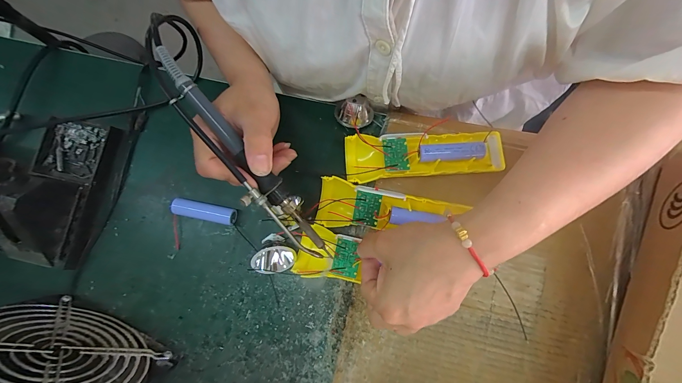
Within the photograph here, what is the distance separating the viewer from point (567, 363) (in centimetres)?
28.1

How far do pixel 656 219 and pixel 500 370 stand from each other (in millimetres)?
198

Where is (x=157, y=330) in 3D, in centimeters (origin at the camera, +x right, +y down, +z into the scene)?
(-18.5, 14.0, 29.2)

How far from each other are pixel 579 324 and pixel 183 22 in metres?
0.490

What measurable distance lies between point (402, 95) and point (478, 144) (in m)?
0.091

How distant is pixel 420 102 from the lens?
28.0 cm

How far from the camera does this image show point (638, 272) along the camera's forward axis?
264 millimetres

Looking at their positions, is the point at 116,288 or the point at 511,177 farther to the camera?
the point at 116,288

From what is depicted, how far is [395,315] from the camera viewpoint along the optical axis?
20.6 cm

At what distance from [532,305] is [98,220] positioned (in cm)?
45.2

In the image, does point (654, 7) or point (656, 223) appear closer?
point (654, 7)

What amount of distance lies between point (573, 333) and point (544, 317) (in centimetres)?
3.1

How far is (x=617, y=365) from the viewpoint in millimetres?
244

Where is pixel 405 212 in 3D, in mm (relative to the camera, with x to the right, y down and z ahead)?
(64, 20, 289)

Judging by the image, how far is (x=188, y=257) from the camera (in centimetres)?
30.7

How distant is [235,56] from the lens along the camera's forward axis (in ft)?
0.904

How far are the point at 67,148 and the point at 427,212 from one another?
0.382m

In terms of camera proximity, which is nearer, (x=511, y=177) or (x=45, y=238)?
(x=511, y=177)

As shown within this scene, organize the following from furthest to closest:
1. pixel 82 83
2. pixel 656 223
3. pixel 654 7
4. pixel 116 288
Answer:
pixel 82 83 → pixel 116 288 → pixel 656 223 → pixel 654 7

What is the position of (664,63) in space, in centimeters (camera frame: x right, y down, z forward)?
(18.7, -7.4, 16.7)

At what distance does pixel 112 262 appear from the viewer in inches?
11.73

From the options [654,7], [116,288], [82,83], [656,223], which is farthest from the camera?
[82,83]

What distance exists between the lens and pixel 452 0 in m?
0.181
